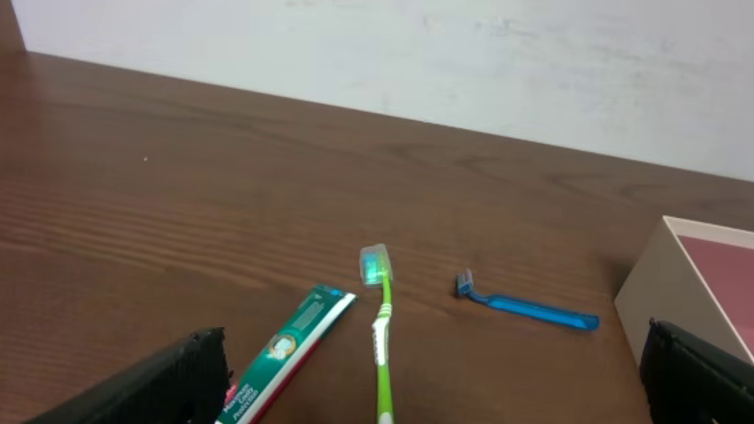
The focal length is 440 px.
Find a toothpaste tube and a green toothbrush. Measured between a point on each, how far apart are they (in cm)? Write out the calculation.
Toothpaste tube: at (281, 358), depth ≈ 25.0 cm
Green toothbrush: at (377, 273), depth ≈ 33.2 cm
Difference in the image plane ≈ 5.7 cm
Depth difference = 33.2 - 25.0 = 8.2 cm
Total distance = sqrt(difference in the image plane^2 + depth difference^2) = sqrt(5.7^2 + 8.2^2) = 10.0 cm
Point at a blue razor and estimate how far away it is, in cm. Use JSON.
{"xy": [559, 315], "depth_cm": 33.1}
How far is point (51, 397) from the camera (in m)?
0.227
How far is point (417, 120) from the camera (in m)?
0.615
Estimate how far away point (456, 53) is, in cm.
56.3
